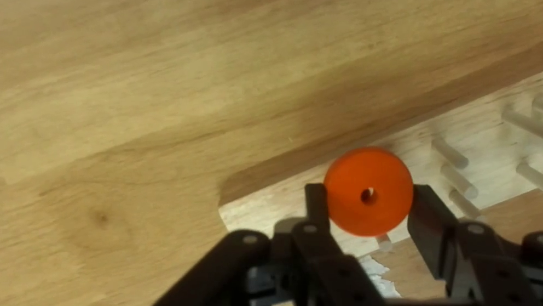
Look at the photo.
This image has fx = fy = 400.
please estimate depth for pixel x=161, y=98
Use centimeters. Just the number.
19.0

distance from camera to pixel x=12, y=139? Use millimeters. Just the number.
198

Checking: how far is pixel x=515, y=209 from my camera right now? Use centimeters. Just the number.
20.2

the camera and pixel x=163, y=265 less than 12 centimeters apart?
nope

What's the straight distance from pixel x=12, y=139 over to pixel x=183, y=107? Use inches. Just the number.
3.3

